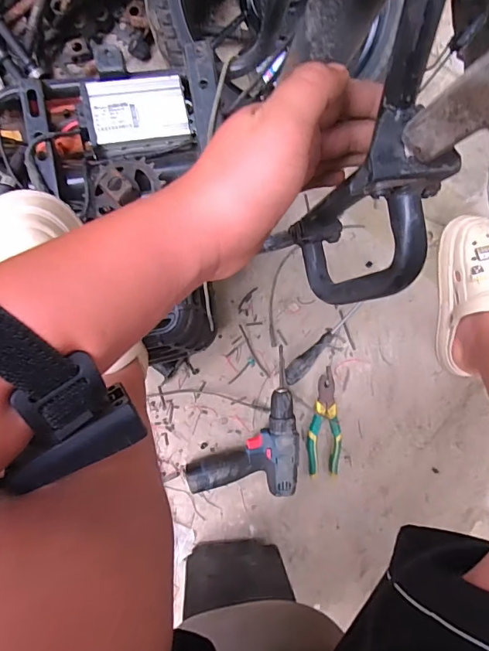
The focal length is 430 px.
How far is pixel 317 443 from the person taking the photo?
0.776 metres

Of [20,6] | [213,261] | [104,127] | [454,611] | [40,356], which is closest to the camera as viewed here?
[40,356]

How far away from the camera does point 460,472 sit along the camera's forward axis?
0.813 metres

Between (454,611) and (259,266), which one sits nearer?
(454,611)

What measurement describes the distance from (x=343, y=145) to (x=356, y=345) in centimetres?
55.1

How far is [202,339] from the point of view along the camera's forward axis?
62.1 centimetres

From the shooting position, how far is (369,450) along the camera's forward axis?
2.603 ft

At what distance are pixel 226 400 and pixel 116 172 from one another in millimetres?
445

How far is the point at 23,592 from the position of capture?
14.8 cm

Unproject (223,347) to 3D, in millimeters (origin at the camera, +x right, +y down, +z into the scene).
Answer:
(-36, 39, 757)

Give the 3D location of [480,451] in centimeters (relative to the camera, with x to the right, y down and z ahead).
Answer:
(44.2, 23.7, 81.0)

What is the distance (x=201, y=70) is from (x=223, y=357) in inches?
17.53

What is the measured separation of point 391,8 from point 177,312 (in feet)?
1.834

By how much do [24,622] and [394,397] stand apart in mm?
739

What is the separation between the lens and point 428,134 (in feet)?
0.689

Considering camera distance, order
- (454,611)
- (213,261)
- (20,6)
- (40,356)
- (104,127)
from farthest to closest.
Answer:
(20,6)
(104,127)
(454,611)
(213,261)
(40,356)

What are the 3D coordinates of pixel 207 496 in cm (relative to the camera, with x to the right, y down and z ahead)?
(-6.6, 30.6, 77.2)

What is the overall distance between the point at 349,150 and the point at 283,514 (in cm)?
69.3

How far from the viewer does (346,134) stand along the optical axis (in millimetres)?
257

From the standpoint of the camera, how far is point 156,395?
752 mm

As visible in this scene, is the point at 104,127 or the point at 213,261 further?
the point at 104,127

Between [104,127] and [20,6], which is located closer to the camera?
[104,127]

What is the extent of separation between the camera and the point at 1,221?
0.377m
